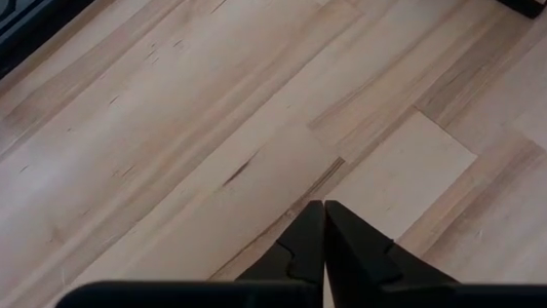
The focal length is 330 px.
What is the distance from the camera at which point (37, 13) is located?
0.271m

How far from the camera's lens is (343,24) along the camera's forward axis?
0.729ft

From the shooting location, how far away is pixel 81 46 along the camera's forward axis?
0.273 meters

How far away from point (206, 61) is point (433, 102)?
0.153 metres

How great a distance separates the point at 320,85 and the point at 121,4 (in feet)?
0.605

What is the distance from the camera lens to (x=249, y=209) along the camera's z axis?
0.636 ft

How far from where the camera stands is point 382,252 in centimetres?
6.8

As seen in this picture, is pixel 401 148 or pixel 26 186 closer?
pixel 401 148

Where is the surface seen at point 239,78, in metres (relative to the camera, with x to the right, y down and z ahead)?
(-0.022, -0.051, 0.227)

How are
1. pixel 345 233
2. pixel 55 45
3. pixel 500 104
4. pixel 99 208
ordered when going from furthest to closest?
pixel 55 45, pixel 99 208, pixel 500 104, pixel 345 233

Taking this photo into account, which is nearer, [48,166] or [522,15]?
[522,15]

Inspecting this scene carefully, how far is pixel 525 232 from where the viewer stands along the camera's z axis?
6.05 inches

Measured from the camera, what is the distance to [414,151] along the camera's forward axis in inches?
7.17

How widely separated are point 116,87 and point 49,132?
0.059 meters

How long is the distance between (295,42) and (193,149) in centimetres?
9.9

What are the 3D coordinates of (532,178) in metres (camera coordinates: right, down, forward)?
(0.134, 0.012, 0.162)

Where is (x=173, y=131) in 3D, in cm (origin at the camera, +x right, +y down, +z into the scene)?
(-6.6, -1.5, 22.6)

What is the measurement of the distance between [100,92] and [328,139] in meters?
0.173

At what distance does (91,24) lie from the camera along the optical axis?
0.278 metres

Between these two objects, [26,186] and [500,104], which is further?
[26,186]

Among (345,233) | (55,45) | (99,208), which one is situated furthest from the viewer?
(55,45)

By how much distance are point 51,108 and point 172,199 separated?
131 millimetres

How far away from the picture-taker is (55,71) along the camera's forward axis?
0.270 metres
